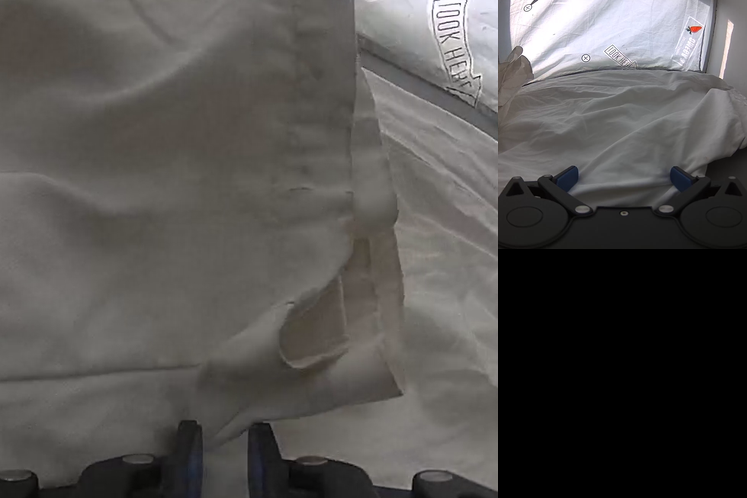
Checking pixel (368, 199) against pixel (417, 191), the farther from the camera turns out to be pixel (417, 191).
Measured from the camera, the stitched hem at (327, 113) is 6 in away.
The camera is separated from pixel (274, 84) by 6 in.
Relative to the camera, pixel (306, 55) sits at a depth of 6 in.
Looking through the camera, pixel (383, 365) is about 6 in away.
The distance between the camera and pixel (126, 196) comes out to 5 in.
Pixel (261, 387) is at a depth of 5 in.
